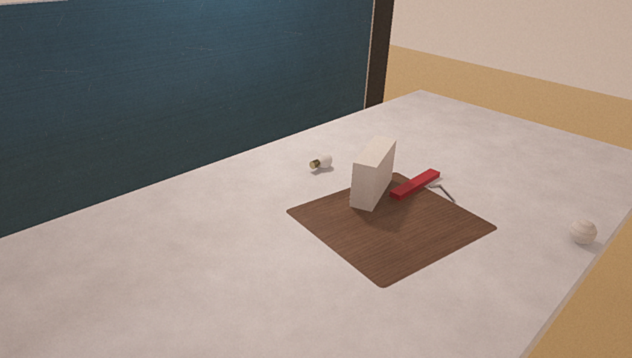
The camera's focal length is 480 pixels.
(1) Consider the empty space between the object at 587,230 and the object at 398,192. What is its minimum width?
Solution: 10.1 inches
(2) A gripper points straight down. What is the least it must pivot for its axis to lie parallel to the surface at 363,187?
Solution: 0 deg
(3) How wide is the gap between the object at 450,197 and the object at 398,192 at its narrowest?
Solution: 0.3 inches
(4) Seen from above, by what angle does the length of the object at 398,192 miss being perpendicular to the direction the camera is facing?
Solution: 46 deg
